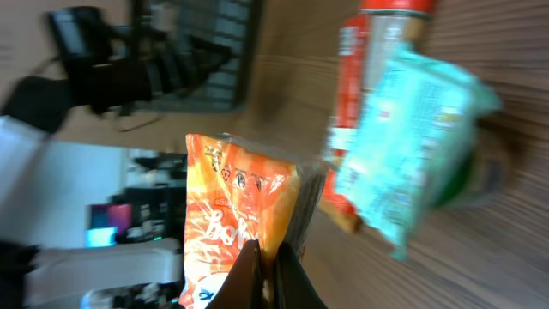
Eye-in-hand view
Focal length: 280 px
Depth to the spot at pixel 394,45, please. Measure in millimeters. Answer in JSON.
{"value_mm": 277}
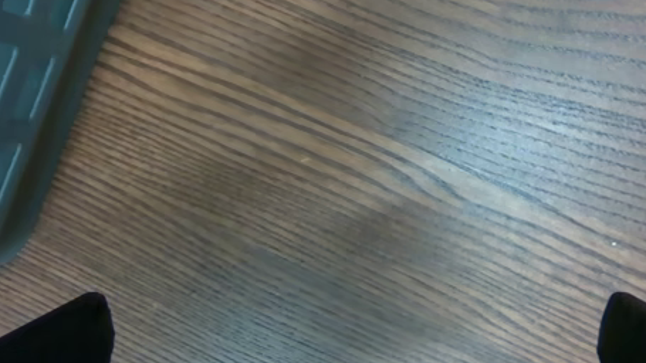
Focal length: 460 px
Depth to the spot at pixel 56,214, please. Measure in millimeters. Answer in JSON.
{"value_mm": 233}
